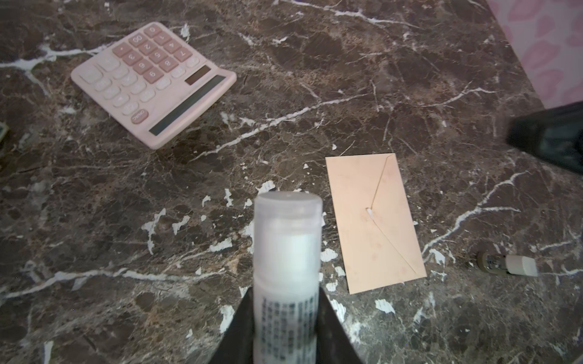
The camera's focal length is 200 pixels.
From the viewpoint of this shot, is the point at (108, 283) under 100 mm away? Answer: no
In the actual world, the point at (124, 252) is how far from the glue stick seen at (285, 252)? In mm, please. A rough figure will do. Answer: 212 mm
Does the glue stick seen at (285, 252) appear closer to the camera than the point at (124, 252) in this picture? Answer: yes
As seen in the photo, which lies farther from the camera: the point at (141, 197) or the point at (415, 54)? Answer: the point at (415, 54)
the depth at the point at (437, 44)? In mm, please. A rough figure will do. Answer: 399 mm
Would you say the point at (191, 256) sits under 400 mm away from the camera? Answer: yes
